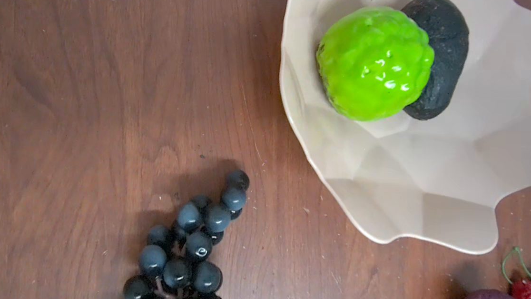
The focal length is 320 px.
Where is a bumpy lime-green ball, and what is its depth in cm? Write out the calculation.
Location: (375, 54)
Edges: (356, 11), (395, 112)
Apparent size = sqrt((395 - 356)**2 + (112 - 11)**2) = 108 px
True size ~ 7.4 cm
Distance from the camera = focal length * true size / apparent size = 320 * 7.4 / 108 = 21.9 cm
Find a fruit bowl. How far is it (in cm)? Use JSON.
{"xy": [419, 179], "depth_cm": 25.8}
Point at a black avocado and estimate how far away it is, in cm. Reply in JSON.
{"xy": [429, 10], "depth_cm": 25.0}
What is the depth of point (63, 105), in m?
0.23
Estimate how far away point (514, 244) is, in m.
0.33
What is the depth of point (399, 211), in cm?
24.0
